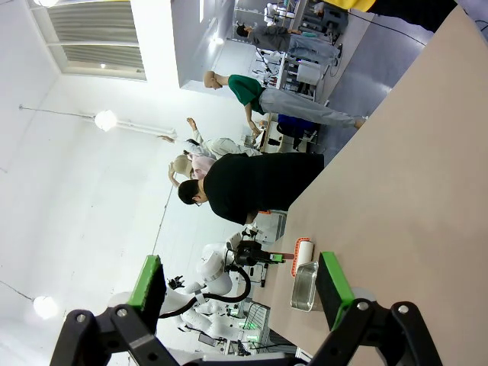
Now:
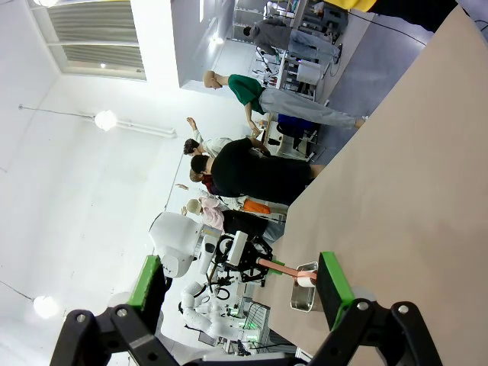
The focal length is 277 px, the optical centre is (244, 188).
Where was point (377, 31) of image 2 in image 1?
[377, 31]
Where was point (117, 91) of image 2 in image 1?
[117, 92]
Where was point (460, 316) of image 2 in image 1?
[460, 315]
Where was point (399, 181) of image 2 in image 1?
[399, 181]
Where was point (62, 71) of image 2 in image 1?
[62, 71]
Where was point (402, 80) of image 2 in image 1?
[402, 80]
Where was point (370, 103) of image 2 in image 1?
[370, 103]
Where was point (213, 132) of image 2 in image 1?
[213, 132]
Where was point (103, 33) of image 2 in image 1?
[103, 33]
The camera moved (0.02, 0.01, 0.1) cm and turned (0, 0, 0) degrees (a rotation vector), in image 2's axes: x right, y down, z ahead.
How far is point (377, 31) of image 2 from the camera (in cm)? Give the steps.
Match in image 1: (377, 31)
Lens distortion: too large to triangulate
Estimated depth ≈ 242.7 cm
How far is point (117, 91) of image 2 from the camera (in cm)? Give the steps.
Match in image 1: (117, 92)
Lens distortion: too large to triangulate
Estimated depth ≈ 389.9 cm
